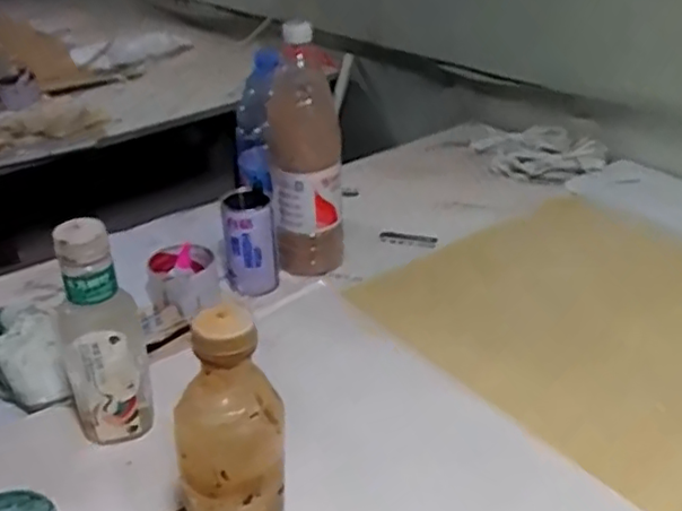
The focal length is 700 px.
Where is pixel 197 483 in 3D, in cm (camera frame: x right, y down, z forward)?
(-9.2, 14.5, 44.5)

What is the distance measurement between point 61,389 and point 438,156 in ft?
2.494

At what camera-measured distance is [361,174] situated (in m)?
1.180

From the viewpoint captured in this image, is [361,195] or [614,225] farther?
[361,195]

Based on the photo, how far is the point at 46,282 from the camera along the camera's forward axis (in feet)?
3.097

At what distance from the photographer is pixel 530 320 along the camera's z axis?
0.953m

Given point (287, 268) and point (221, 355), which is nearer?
point (221, 355)

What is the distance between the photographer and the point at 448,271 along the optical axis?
942 mm

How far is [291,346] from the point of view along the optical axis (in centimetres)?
77.3

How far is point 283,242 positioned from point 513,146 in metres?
0.494

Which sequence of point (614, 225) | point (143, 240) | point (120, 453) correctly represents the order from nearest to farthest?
1. point (120, 453)
2. point (614, 225)
3. point (143, 240)

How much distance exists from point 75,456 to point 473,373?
498 millimetres

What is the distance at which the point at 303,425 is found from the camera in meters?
0.743

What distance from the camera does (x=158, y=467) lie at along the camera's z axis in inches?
23.44

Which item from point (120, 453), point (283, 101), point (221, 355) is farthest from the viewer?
point (283, 101)

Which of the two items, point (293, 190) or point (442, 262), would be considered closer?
point (293, 190)

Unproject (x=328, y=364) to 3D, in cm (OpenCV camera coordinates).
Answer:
(-1.4, 11.9, 76.0)

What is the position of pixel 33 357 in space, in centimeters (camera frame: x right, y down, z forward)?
(-29.3, 9.7, 66.5)

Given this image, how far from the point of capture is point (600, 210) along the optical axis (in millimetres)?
1020

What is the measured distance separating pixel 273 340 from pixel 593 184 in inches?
24.21

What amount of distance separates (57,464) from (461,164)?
2.645 ft

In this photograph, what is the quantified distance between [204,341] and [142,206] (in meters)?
1.621

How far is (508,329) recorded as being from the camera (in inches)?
37.18
